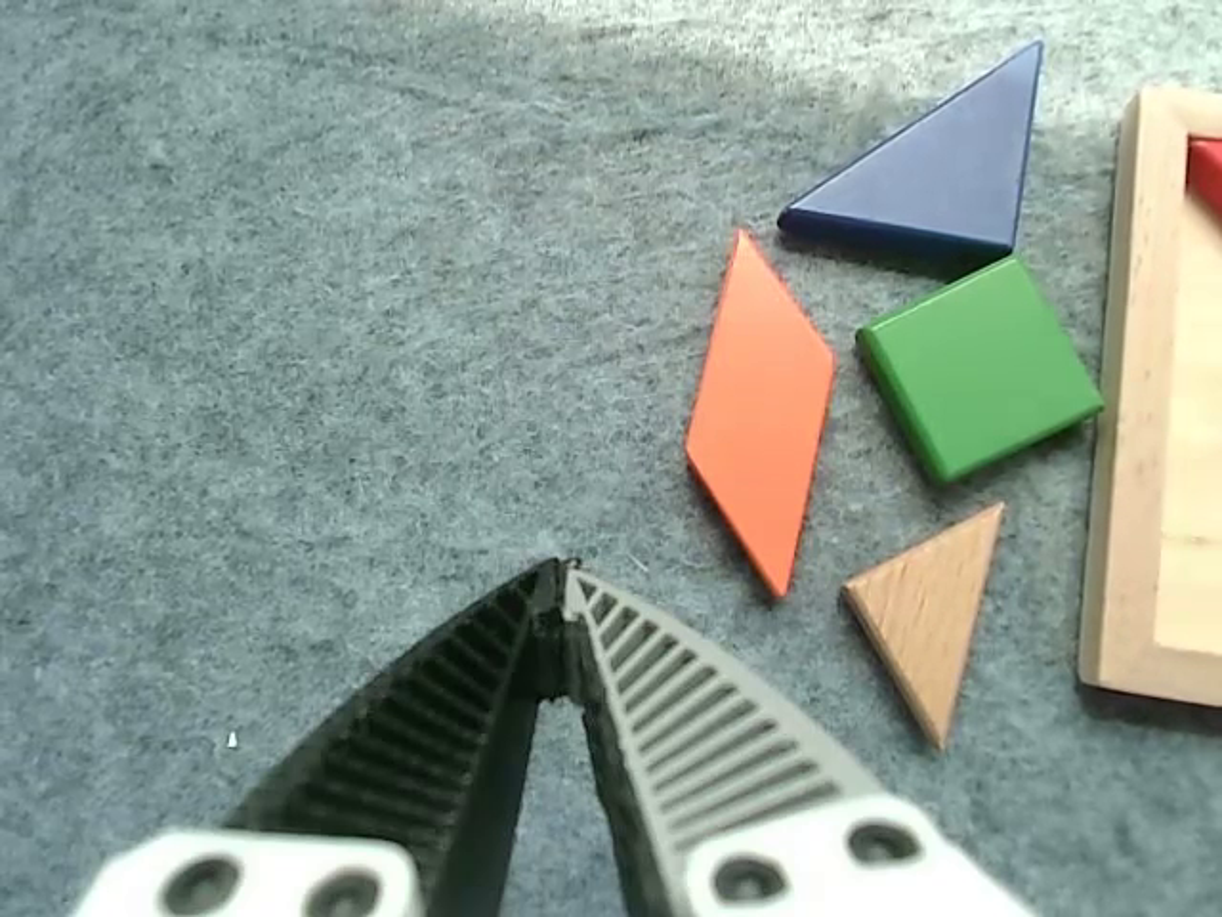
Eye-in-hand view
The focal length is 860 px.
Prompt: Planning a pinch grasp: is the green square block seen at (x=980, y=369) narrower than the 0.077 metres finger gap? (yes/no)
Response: Yes

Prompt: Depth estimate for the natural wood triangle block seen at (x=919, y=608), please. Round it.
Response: 0.16 metres

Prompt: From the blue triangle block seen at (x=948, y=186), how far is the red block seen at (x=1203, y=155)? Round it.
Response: 0.05 metres

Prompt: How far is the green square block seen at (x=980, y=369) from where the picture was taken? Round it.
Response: 0.17 metres

